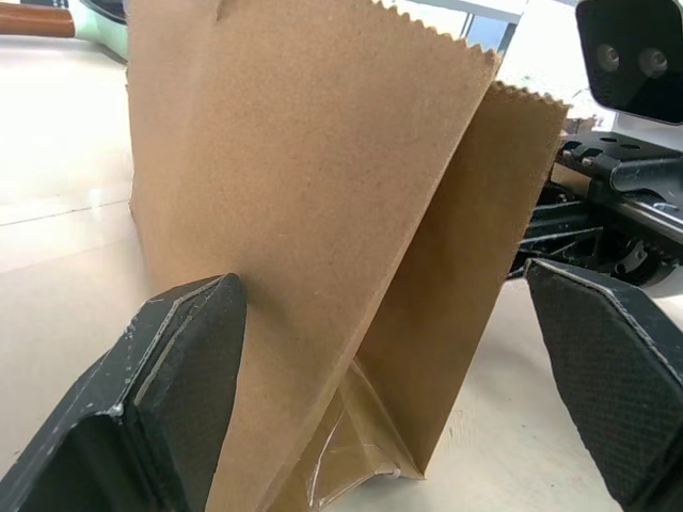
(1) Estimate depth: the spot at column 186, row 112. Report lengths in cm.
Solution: Around 11.5 cm.
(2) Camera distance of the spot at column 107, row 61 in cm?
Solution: Around 45.7 cm.
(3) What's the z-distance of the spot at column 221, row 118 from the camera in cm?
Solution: Around 10.3 cm.
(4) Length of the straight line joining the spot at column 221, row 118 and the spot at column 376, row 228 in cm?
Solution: Around 5.2 cm.
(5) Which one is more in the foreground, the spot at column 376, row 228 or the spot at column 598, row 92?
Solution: The spot at column 376, row 228.
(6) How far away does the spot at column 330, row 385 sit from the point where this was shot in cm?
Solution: Around 8.9 cm.
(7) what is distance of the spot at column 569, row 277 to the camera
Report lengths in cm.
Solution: Around 8.3 cm.
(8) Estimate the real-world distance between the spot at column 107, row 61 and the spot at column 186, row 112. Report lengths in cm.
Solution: Around 44.1 cm.
